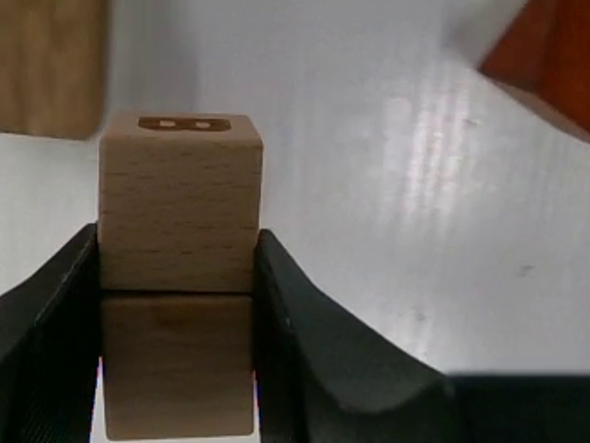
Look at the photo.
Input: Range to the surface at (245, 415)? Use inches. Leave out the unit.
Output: 5.6
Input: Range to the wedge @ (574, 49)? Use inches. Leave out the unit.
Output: 6.8
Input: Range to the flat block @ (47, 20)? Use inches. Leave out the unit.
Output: 6.8
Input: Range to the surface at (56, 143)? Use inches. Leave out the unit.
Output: 7.7
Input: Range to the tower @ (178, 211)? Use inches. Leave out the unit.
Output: 5.1
